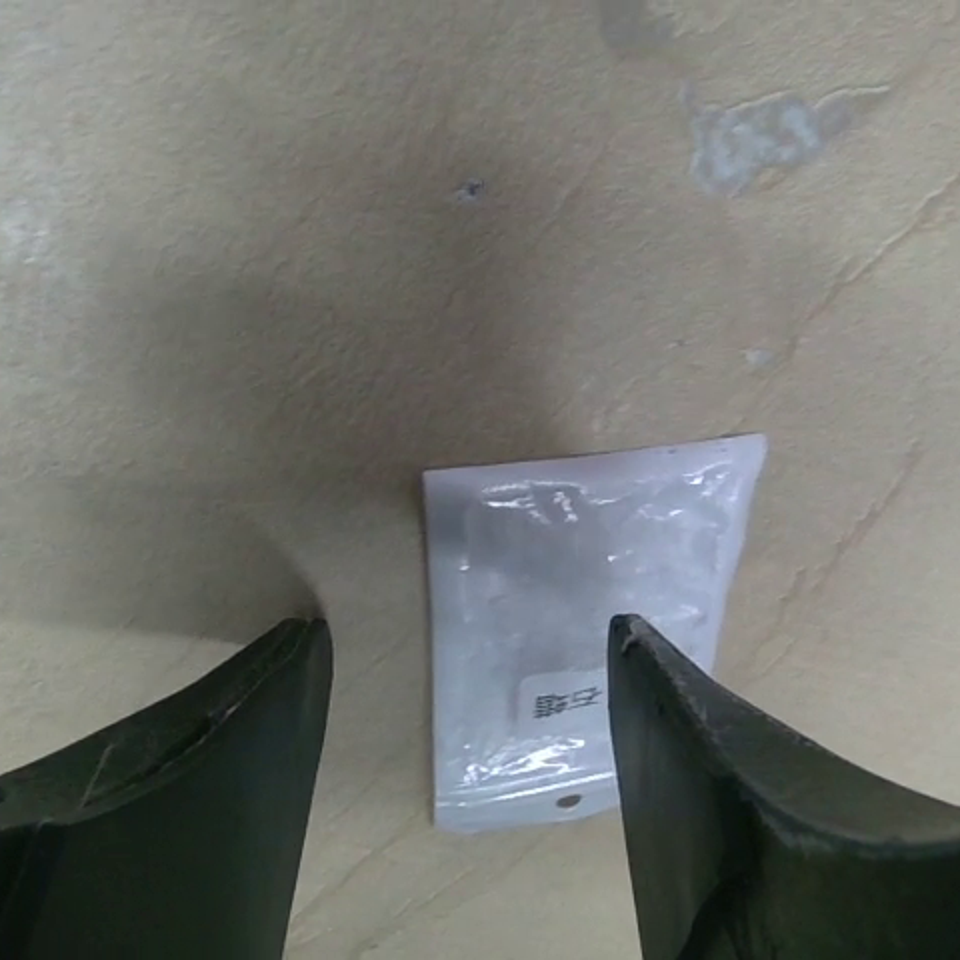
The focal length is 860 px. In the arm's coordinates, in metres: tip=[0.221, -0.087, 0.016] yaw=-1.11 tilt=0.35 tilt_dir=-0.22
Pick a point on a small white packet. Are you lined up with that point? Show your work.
Small white packet: pixel (573, 603)
Where the gripper would land: (459, 609)
Offset right in the picture ≈ 0.021 m
Offset up in the picture ≈ -0.001 m
Picture right, in the arm's axes = (cos(yaw), sin(yaw)) = (cos(-1.11), sin(-1.11)) = (0.445, -0.896)
Picture up, in the arm's axes = (-sin(yaw), cos(yaw)) = (0.896, 0.445)
Move = offset right · picture right + offset up · picture up = 0.021 · (0.445, -0.896) + (-0.001) · (0.896, 0.445) = (0.008, -0.019) m
Target = tip + move = (0.221, -0.087) + (0.008, -0.019) = (0.229, -0.106) m
Distance to move = √(0.008² + (-0.019)²) = 0.021 m
Lined up (within 0.02 m)? 0.021 ≥ 0.02, so no
